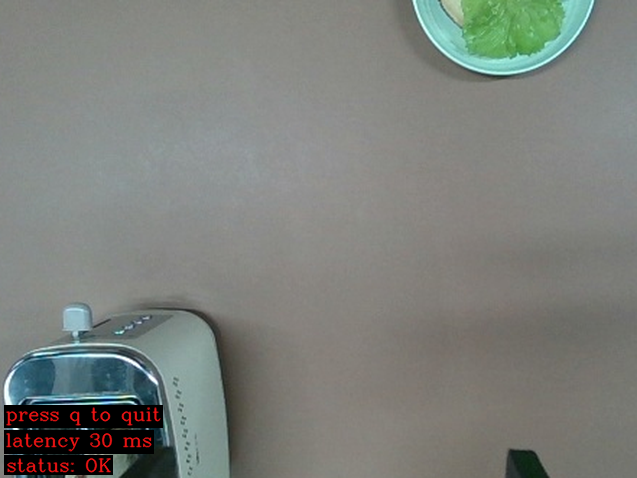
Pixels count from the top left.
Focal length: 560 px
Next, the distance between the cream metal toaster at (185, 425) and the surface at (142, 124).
34.2 cm
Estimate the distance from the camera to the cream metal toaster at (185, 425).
55.6 cm
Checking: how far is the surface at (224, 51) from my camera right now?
65.5 cm
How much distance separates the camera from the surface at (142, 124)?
67.4 cm
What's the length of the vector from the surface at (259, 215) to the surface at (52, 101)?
27.0 cm
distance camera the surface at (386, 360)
66.1 cm
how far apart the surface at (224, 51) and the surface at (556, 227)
42.8 cm
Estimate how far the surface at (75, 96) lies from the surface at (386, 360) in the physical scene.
47.3 cm
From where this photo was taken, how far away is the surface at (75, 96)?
68.0 cm
